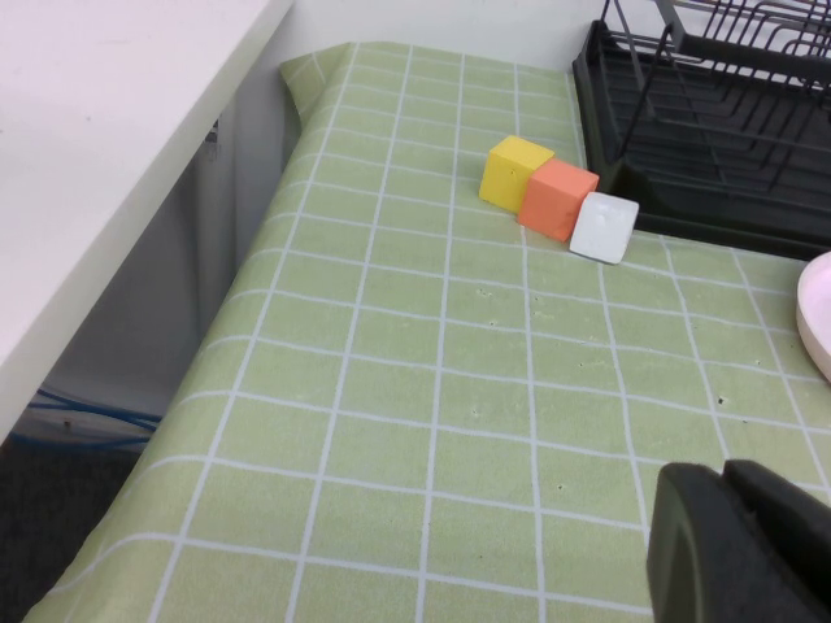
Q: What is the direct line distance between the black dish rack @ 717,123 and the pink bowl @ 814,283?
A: around 227mm
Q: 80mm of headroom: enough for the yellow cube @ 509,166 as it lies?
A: yep
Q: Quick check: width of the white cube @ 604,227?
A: around 33mm
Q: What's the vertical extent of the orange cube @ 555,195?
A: around 36mm
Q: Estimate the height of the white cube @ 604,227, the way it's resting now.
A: around 35mm
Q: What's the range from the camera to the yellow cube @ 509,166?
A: around 518mm
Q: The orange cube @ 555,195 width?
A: around 37mm
